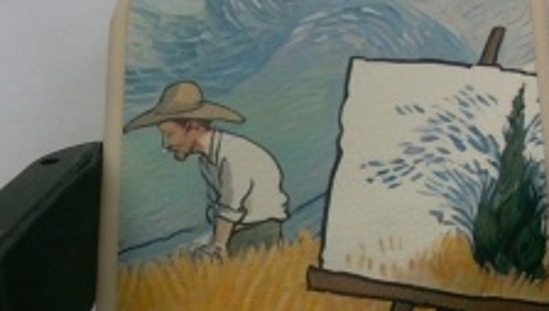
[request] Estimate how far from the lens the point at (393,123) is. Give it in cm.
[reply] 8.1 cm
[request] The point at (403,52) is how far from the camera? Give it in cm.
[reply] 8.2 cm
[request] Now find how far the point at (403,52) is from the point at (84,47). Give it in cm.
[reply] 11.8 cm
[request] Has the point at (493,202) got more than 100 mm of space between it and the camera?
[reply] no
